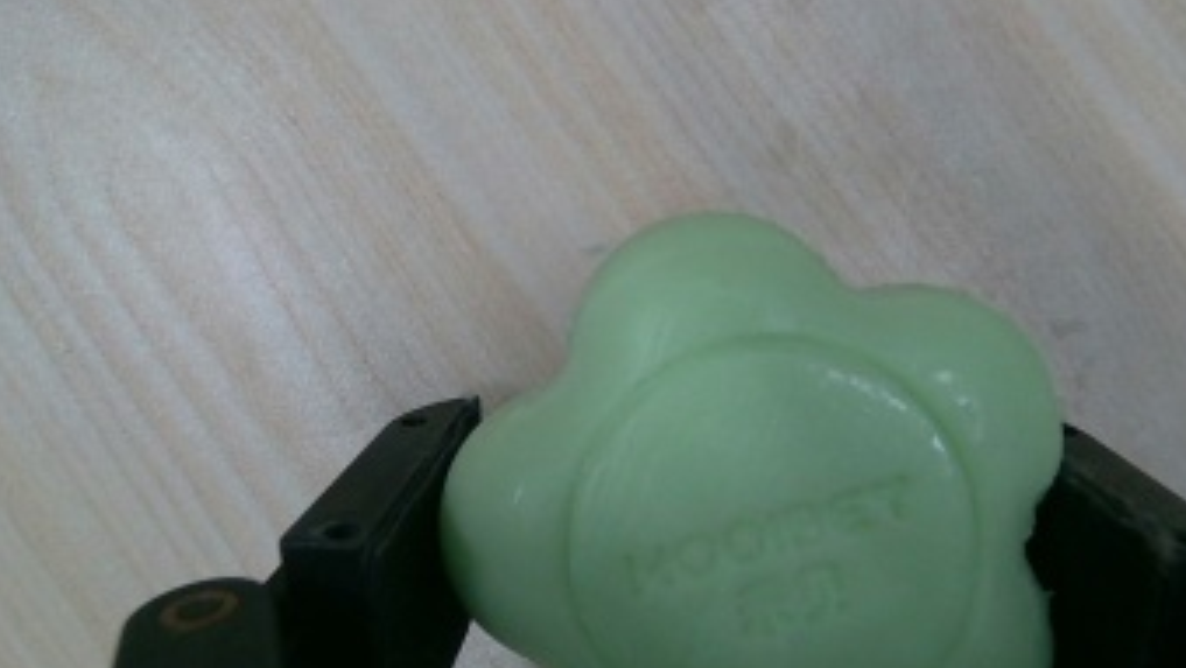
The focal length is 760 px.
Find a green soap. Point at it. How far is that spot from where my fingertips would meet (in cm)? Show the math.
Where the fingertips would meet: at (709, 435), depth ~ 11.2 cm
Green soap: at (739, 508), depth ~ 6.5 cm
Forward = object depth - fingertip depth = 6.5 - 11.2 = -4.7 cm
Right of the fingertips ~ -0.1 cm
Down from the fingertips ~ 0.3 cm
Straight-line distance = sqrt(forward**2 + right**2 + down**2) = sqrt((-4.7)**2 + (-0.1)**2 + 0.3**2) = 4.7 cm
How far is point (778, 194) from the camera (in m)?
0.11
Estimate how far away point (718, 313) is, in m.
0.07
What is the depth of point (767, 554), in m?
0.07
